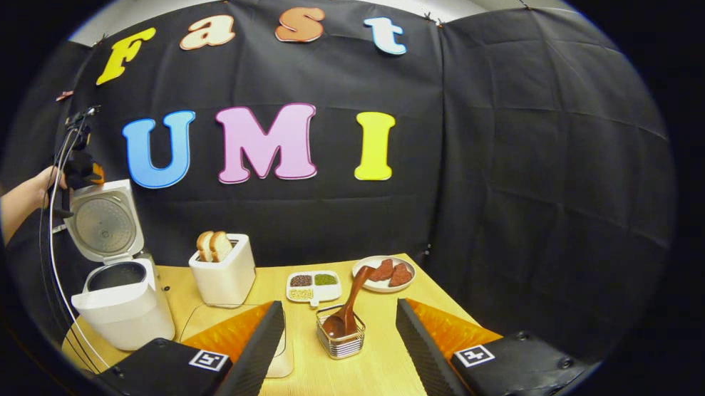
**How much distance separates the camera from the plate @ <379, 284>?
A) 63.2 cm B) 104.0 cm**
A

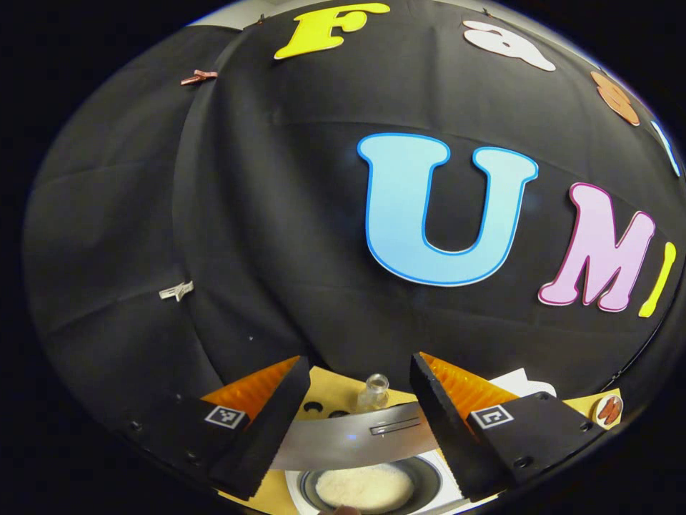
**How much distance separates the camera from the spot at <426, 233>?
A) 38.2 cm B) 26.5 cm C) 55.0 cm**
A

